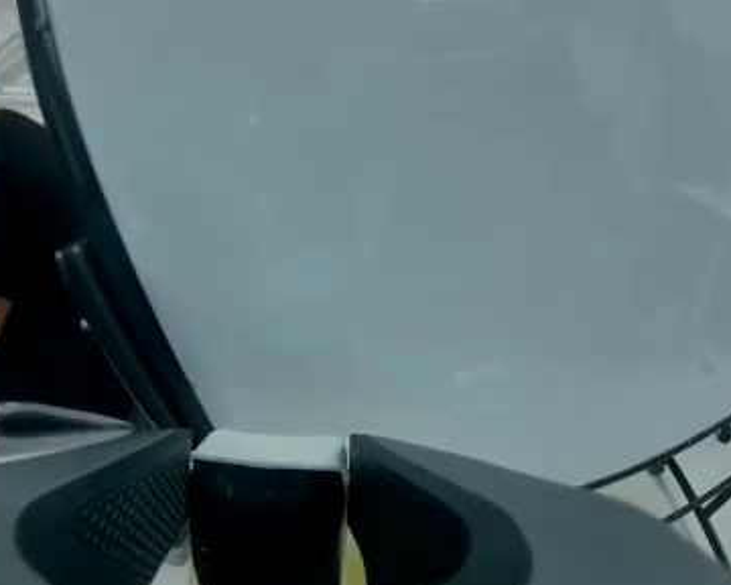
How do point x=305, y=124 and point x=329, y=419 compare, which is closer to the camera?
point x=305, y=124
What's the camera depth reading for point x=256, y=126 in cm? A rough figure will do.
10cm
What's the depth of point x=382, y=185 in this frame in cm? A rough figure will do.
12cm
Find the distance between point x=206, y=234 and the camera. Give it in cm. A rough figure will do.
12cm
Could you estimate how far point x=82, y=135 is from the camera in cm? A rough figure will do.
8cm
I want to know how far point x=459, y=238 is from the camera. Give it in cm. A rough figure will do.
13cm
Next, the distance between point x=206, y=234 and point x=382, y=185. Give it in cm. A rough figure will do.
8cm
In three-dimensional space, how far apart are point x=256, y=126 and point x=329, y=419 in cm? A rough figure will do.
16cm
